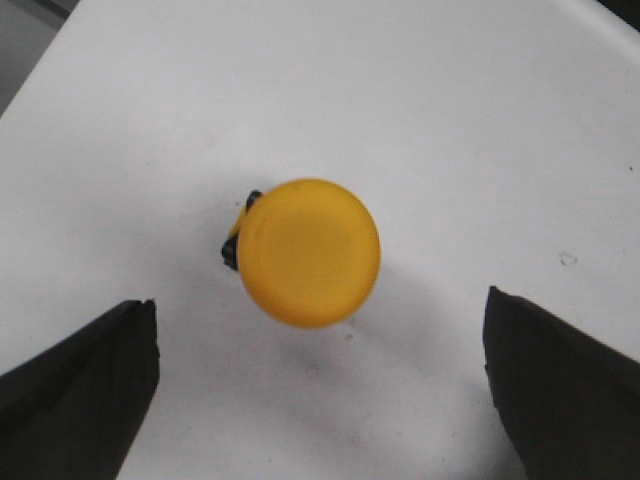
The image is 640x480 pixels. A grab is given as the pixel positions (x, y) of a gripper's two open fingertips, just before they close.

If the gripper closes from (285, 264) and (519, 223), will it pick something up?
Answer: No

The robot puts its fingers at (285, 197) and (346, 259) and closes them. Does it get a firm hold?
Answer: No

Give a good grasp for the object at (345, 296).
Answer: [[295, 347], [297, 154]]

